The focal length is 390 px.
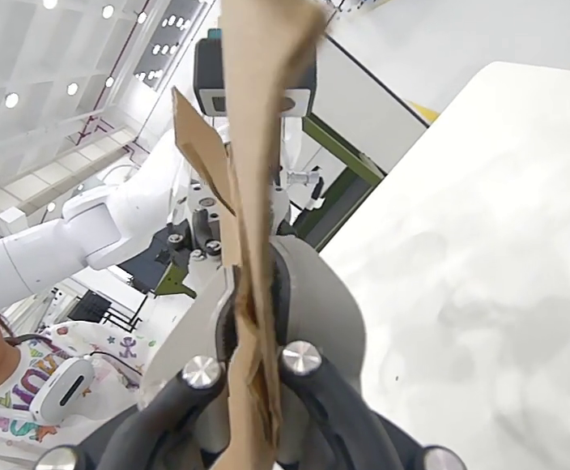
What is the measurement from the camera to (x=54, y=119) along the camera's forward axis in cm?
635.9

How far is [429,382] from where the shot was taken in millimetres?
334

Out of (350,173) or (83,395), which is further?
(350,173)

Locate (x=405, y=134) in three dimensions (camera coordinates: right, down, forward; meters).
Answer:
(0.452, -0.384, 1.510)

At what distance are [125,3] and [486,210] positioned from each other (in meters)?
7.482

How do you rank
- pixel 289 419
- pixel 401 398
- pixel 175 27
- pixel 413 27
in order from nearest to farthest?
pixel 289 419 → pixel 401 398 → pixel 413 27 → pixel 175 27

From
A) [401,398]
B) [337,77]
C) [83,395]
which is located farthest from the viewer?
[337,77]

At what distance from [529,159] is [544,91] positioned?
97 millimetres

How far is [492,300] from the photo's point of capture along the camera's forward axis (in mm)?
328

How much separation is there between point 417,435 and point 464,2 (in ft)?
9.239

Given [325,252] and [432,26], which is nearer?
[325,252]

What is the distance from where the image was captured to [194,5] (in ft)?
20.999

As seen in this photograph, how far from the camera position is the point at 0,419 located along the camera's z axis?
74.6 centimetres

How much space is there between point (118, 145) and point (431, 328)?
6.948m

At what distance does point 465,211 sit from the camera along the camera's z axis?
427 millimetres

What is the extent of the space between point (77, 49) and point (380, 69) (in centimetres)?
519.9

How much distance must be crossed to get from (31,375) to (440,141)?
0.929 meters

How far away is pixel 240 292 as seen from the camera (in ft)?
0.352

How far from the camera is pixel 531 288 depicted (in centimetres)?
30.0

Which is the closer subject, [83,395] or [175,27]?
[83,395]

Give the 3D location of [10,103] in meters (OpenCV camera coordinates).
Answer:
(-3.967, -1.908, 5.397)

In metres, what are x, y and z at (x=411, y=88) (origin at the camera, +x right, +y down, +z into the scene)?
(0.736, -0.864, 2.338)

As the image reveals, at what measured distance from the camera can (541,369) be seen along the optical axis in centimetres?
25.8
